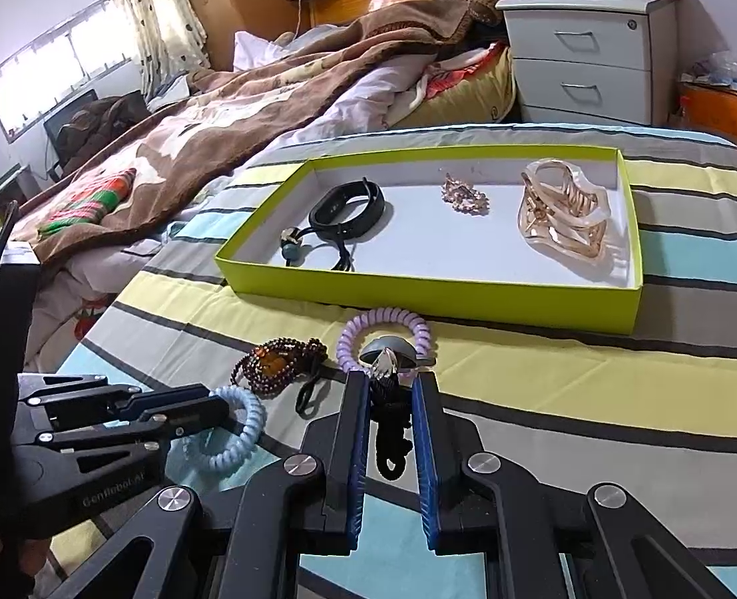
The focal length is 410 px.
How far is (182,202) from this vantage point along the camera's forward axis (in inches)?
25.59

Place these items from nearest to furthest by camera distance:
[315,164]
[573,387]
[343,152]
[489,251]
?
[573,387] → [489,251] → [315,164] → [343,152]

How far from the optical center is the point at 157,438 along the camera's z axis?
0.170m

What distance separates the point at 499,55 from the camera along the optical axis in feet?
3.089

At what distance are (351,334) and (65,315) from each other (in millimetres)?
665

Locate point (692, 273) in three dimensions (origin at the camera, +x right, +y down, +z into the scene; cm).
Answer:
(19.3, -1.4, 18.8)

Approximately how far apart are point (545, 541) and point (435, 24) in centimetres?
125.1

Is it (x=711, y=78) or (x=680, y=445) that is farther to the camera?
(x=711, y=78)

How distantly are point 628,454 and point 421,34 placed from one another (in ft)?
3.632

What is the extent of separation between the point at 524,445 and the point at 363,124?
0.716 m

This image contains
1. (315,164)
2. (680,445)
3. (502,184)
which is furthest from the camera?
(315,164)

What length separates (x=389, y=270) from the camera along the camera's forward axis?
26.8 centimetres

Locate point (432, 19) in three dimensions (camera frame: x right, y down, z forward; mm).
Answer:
(178, -813, 982)

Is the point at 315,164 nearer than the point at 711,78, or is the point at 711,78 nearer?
the point at 315,164

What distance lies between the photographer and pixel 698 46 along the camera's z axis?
736 mm

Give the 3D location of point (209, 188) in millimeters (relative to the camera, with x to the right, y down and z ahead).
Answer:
(-278, -190, 657)

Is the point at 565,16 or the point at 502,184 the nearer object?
the point at 502,184

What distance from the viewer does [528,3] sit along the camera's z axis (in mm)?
746

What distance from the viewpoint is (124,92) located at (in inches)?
83.35

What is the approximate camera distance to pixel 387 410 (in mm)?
119

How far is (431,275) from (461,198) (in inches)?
3.31

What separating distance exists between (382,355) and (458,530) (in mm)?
75

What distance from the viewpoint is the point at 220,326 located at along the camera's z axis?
284 millimetres
